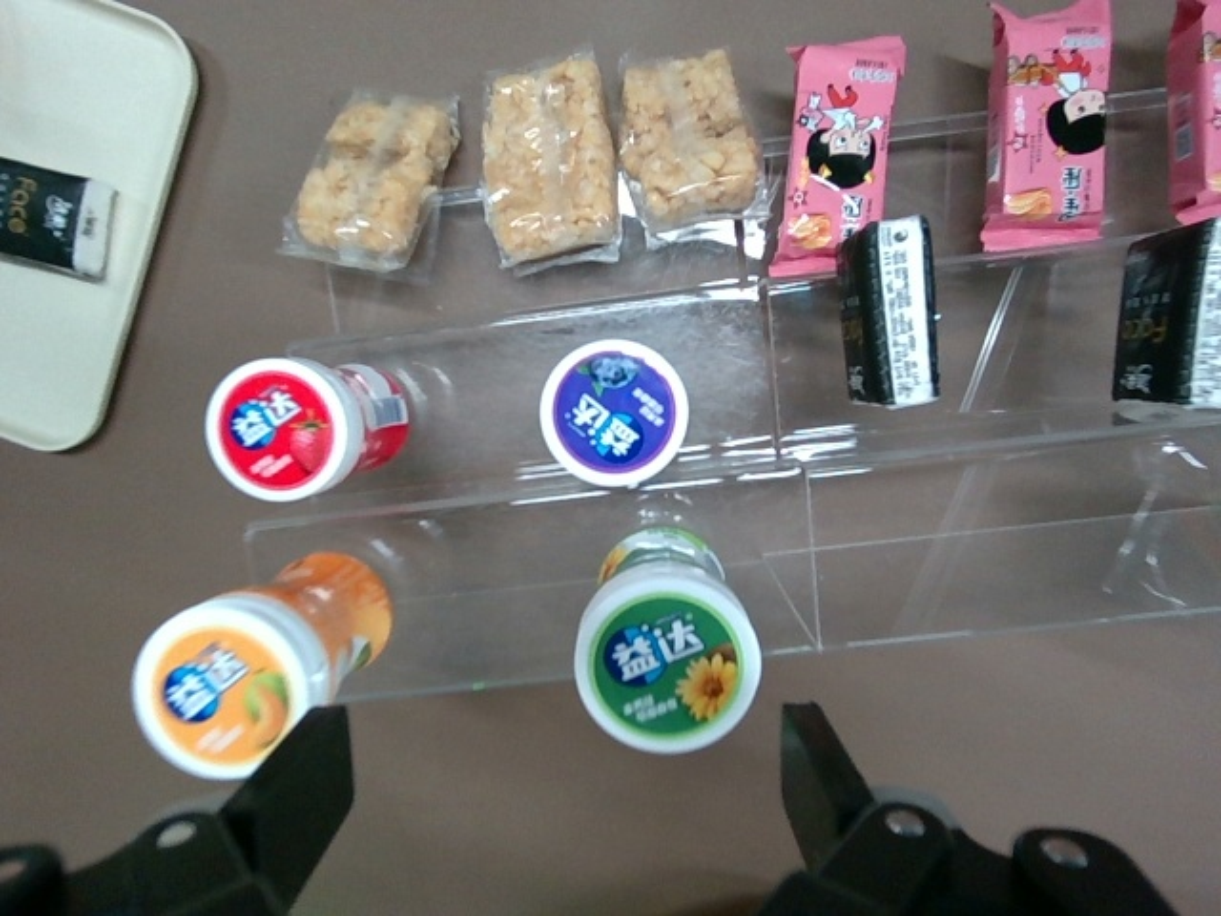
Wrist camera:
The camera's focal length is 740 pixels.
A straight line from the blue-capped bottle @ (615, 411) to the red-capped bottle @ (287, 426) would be 12.3cm long.
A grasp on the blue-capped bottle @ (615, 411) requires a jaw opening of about 5.3cm.
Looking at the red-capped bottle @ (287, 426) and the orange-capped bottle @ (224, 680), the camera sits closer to the orange-capped bottle.
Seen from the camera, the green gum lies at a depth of 21.5cm.
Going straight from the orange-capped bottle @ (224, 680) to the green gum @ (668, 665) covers 13.3cm.
